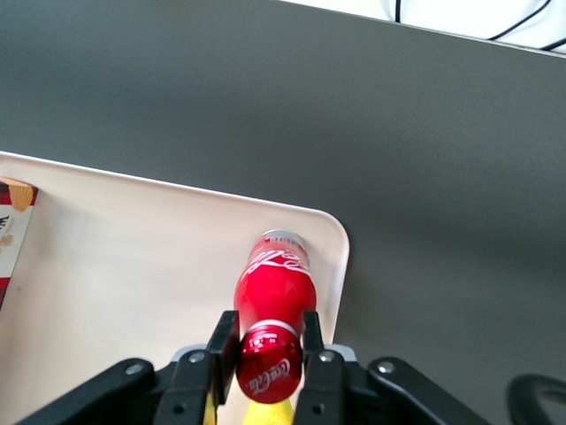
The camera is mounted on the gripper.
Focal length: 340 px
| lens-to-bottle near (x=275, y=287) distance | 0.176m |
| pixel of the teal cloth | No teal cloth in this image |
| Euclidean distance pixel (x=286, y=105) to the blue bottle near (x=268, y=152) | Not in this picture |
